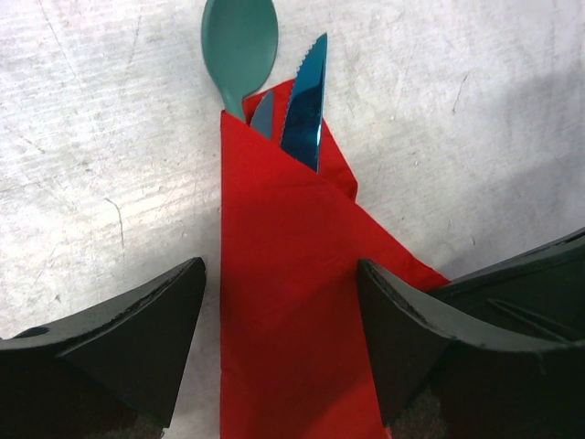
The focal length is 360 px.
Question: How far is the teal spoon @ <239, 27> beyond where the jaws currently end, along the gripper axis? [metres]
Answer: approx. 0.081 metres

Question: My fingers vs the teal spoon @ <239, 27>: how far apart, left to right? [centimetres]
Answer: left by 1.8 centimetres

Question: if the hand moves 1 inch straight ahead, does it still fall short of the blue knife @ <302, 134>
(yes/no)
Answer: yes

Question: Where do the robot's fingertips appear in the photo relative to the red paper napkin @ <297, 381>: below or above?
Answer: above

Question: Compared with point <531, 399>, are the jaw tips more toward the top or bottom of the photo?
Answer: top

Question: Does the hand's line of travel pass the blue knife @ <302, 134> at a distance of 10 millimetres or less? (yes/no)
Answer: no

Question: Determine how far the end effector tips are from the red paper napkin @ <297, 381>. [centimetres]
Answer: approx. 5.2 centimetres

